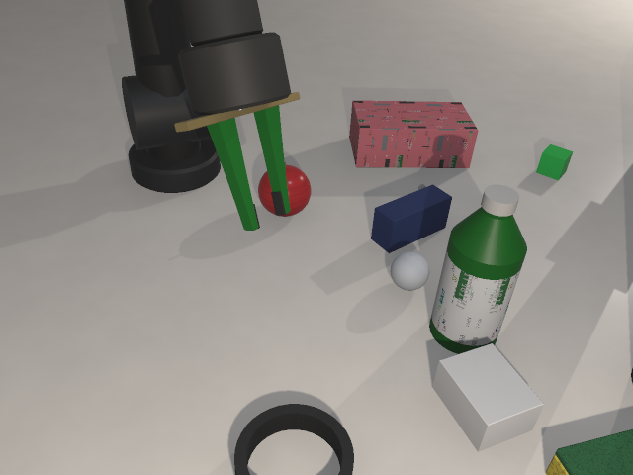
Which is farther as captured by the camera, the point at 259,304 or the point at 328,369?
the point at 259,304

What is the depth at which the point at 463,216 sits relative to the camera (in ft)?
2.535

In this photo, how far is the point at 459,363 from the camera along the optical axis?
1.713ft

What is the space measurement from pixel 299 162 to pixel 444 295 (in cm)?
37.4

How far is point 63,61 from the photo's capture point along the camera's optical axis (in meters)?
1.121

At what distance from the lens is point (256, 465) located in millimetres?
478

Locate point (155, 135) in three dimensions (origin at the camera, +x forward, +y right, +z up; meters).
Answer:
(0.738, -0.202, 0.129)

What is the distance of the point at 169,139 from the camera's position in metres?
0.752

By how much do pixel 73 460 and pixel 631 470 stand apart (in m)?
0.440

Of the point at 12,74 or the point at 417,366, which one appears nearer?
the point at 417,366

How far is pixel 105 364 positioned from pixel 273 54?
332 mm

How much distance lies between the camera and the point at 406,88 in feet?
3.589

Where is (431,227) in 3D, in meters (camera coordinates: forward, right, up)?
(0.728, 0.143, 0.013)

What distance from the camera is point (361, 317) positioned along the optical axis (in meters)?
0.617

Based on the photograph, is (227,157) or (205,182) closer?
(227,157)

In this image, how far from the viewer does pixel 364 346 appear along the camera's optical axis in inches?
23.02

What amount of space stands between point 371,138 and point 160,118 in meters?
0.290
